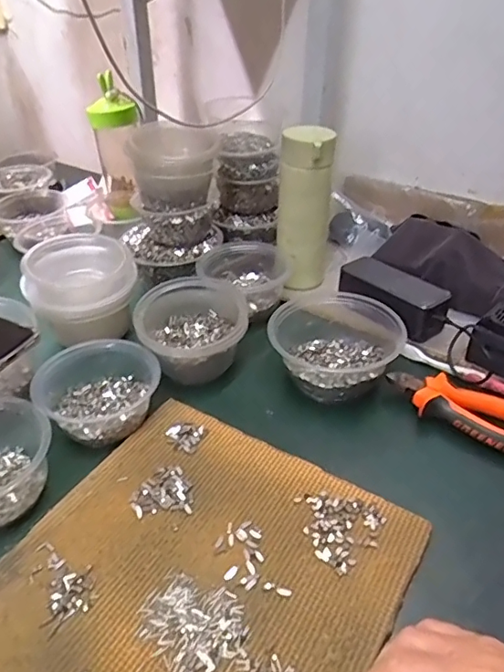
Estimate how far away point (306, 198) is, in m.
0.619
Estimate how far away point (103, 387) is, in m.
0.477
